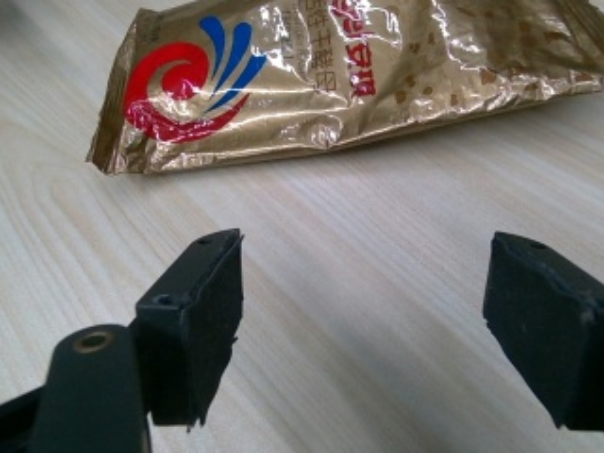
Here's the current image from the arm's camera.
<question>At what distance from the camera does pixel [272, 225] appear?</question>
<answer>Close to 0.153 m.</answer>
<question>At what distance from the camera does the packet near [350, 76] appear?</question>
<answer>Close to 0.155 m.</answer>
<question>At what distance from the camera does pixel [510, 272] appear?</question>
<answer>Close to 0.084 m.</answer>
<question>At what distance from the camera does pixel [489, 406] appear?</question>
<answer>Close to 0.115 m.</answer>
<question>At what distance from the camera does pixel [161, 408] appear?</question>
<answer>Close to 0.070 m.</answer>
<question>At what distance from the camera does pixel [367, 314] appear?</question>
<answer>Close to 0.132 m.</answer>
